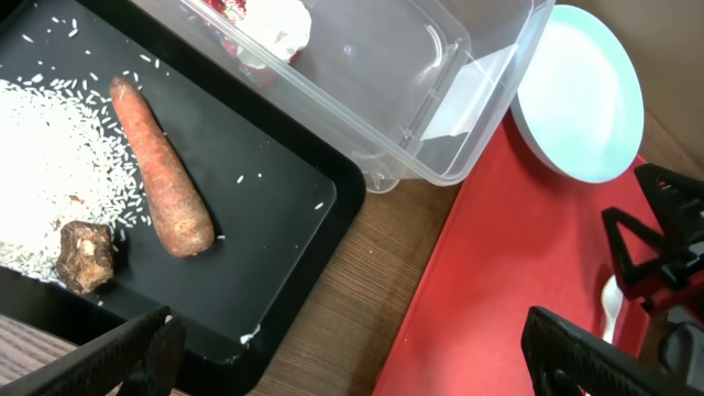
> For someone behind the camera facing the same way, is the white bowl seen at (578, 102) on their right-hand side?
Yes
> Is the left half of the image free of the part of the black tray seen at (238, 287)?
No
